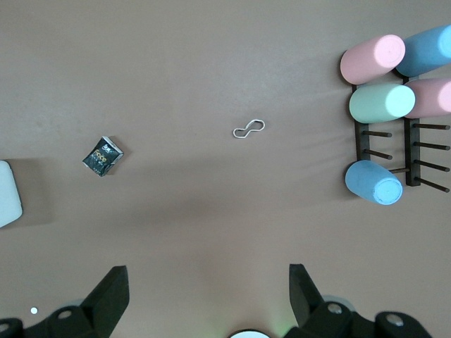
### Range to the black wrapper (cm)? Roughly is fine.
58 centimeters

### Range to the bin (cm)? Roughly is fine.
59 centimeters

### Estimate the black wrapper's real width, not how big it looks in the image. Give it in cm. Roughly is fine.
5 centimeters

